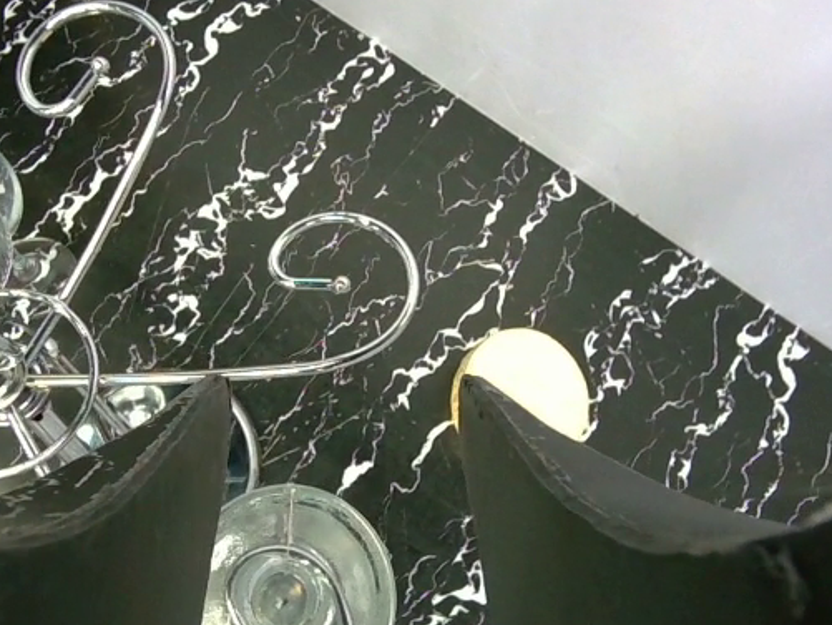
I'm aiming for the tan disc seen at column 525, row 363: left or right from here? The answer is right.
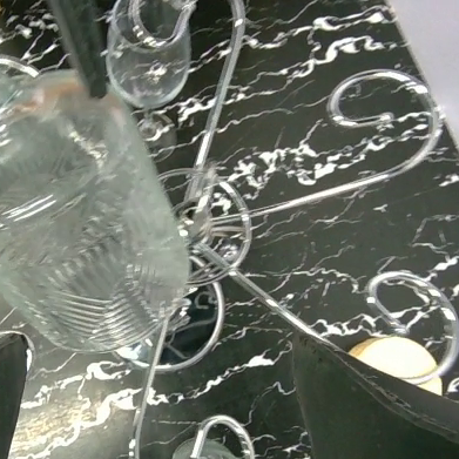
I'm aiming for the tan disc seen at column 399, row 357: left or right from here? The answer is right.
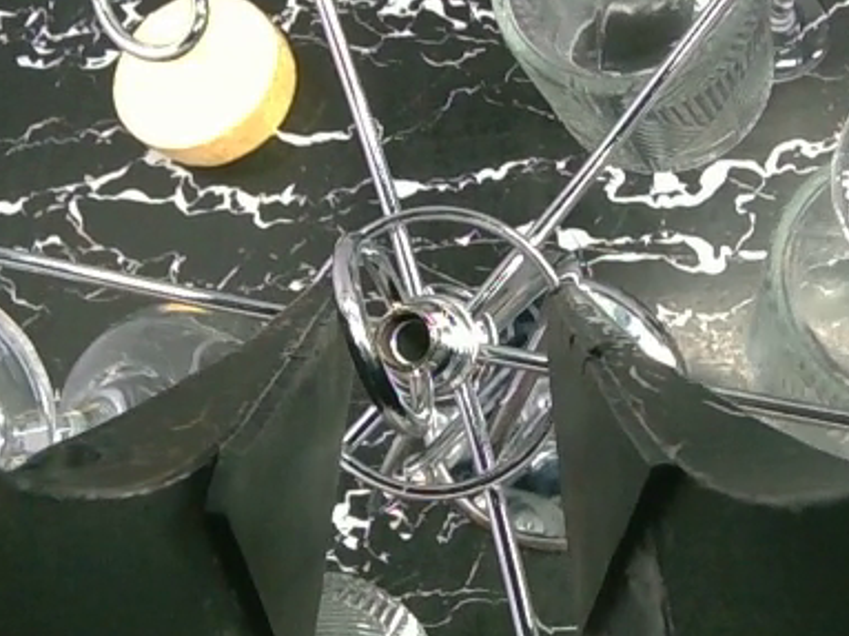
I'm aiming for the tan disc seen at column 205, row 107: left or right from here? The answer is left.
